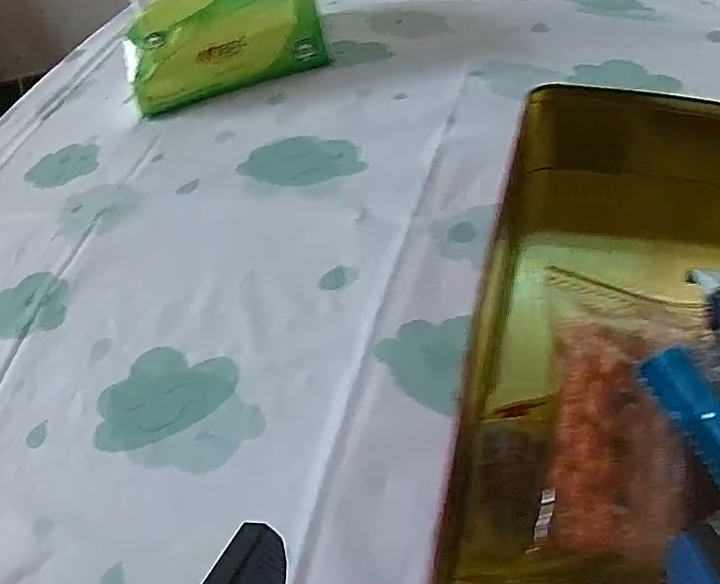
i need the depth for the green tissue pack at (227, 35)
about 36.5 centimetres

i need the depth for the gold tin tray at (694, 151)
about 24.3 centimetres

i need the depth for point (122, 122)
about 40.1 centimetres

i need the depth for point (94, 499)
about 21.5 centimetres

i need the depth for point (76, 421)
about 24.1 centimetres

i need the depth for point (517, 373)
about 20.7 centimetres

